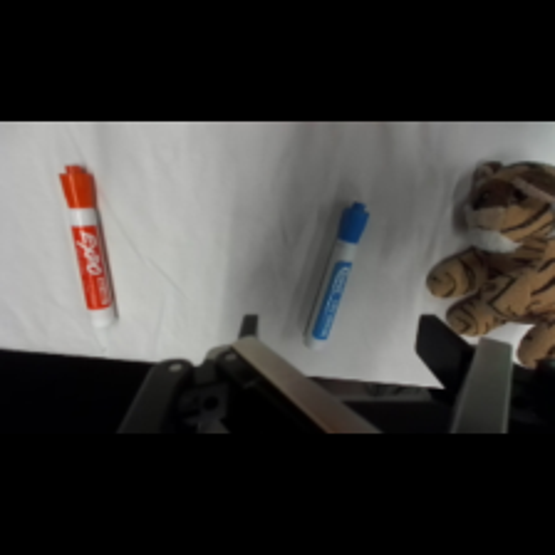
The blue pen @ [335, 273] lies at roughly 236 millimetres from the camera.
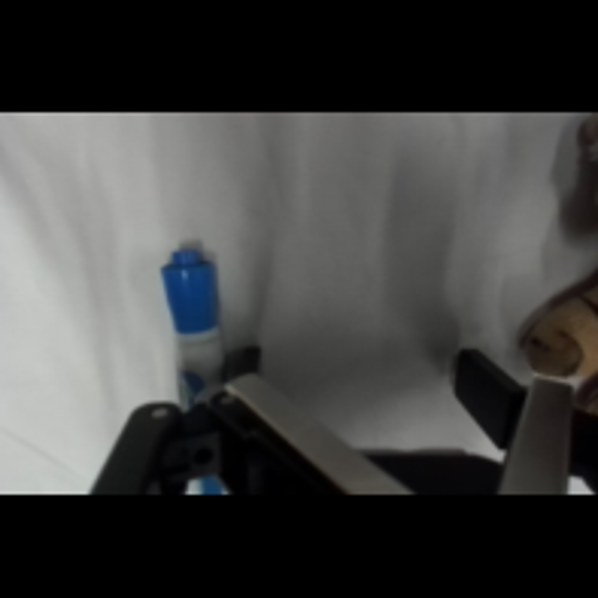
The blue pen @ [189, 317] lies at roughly 132 millimetres from the camera.
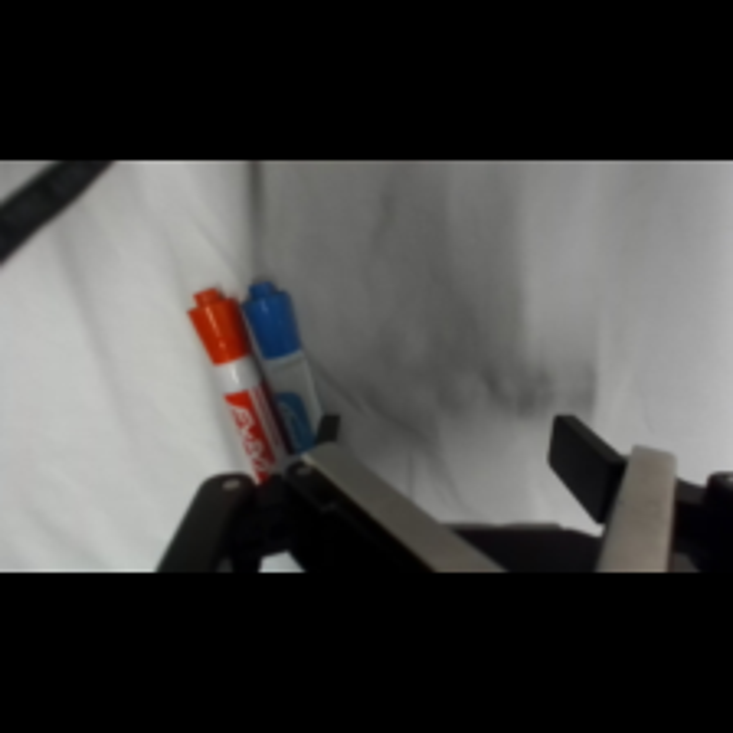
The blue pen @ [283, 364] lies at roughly 159 millimetres from the camera.
